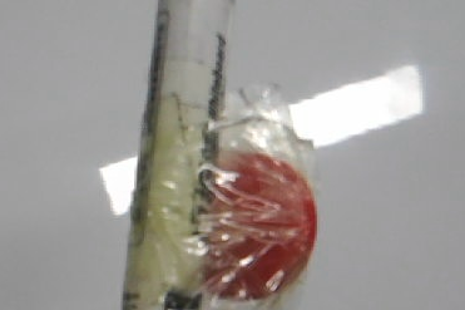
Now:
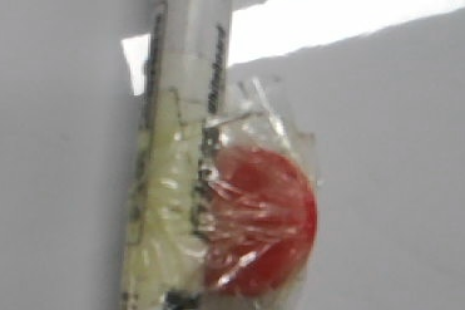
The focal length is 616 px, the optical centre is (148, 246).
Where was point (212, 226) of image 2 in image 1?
moved
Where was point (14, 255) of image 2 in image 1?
out of view
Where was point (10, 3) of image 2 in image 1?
hidden
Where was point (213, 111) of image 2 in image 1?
moved
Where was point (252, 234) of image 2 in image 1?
moved
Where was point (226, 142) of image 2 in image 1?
moved
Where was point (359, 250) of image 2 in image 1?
out of view
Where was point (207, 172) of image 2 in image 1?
moved
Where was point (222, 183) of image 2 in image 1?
moved
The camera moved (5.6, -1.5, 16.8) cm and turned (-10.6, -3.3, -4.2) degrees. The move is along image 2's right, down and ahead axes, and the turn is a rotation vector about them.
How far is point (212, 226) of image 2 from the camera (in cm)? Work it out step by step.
In image 1: it moved, so can't triangulate
Depth ≈ 11.2 cm
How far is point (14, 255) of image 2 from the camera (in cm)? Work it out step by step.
In image 1: out of view, so can't triangulate
Depth ≈ 12.7 cm
